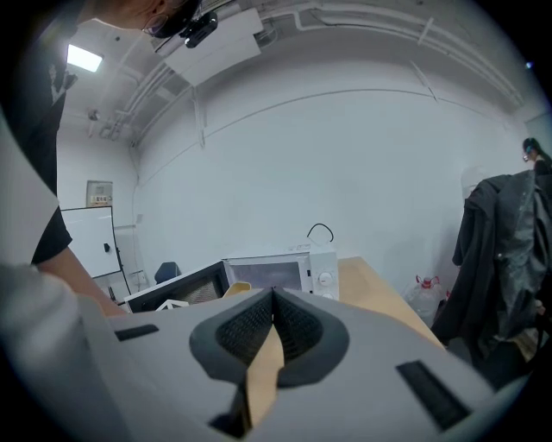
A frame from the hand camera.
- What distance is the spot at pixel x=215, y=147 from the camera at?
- That's 107.7 cm.
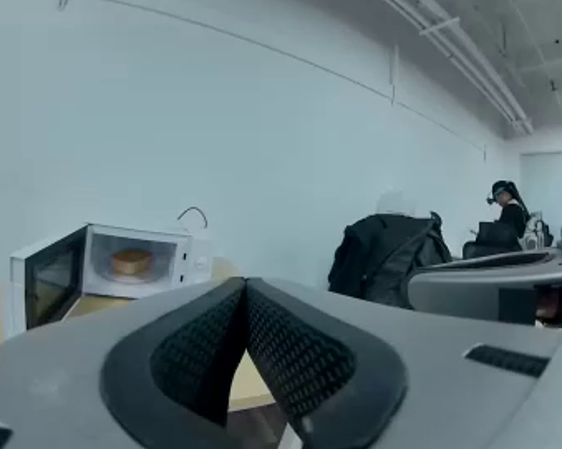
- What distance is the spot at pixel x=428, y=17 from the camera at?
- That's 153.0 cm.
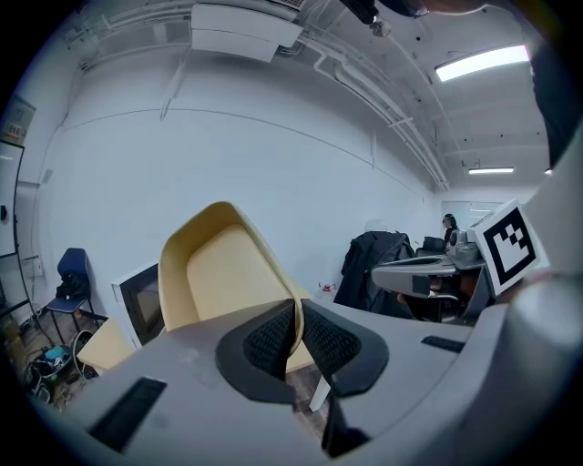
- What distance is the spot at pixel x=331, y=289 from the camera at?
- That's 133.9 cm.
